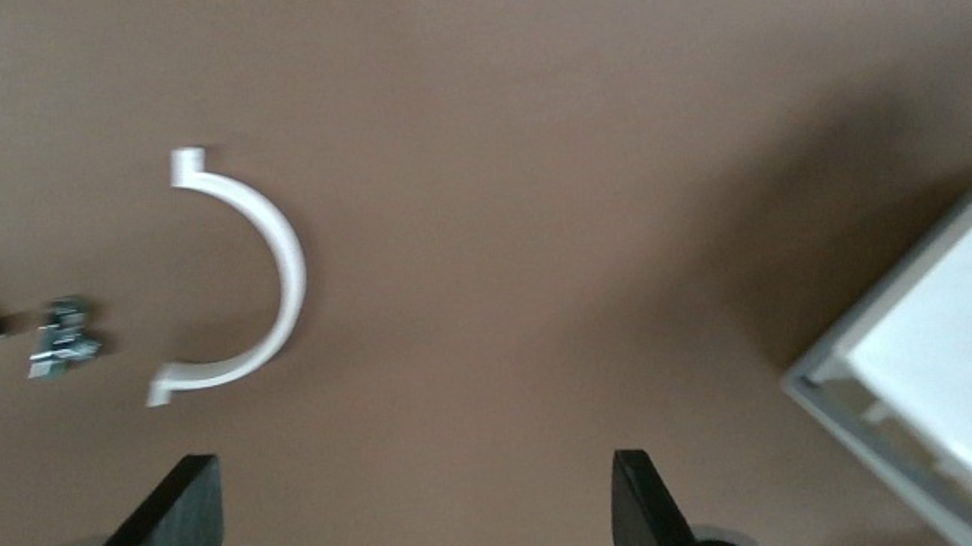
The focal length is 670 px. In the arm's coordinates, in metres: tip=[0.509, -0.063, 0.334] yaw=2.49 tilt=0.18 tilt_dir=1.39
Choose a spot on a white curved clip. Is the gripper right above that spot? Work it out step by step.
White curved clip: pixel (189, 161)
Spot straight below the gripper: (410, 190)
Offset right in the picture ≈ -0.152 m
Offset up in the picture ≈ 0.028 m
Picture right, in the arm's axes = (cos(yaw), sin(yaw)) = (cos(2.49), sin(2.49)) = (-0.795, 0.606)
Picture up, in the arm's axes = (-sin(yaw), cos(yaw)) = (-0.606, -0.795)
Move = offset right * picture right + offset up * picture up = -0.152 * (-0.795, 0.606) + 0.028 * (-0.606, -0.795) = (0.104, -0.114) m
Target = tip + move = (0.509, -0.063) + (0.104, -0.114) = (0.613, -0.177) m
Length of the move = sqrt(0.104^2 + (-0.114)^2) = 0.154 m
Lined up (within 0.02 m)? 0.154 >= 0.02, so no
